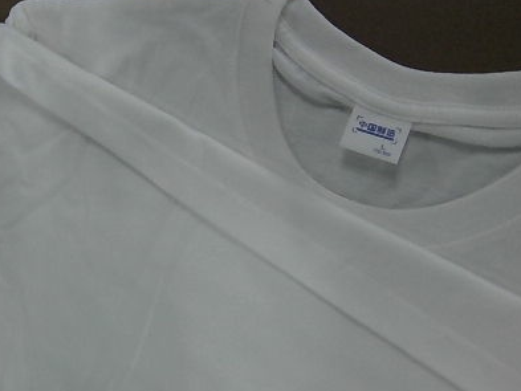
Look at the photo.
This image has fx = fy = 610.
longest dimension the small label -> The true length of the small label, not its pixel size, is 30 millimetres.
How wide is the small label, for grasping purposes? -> The true width of the small label is 22 millimetres.
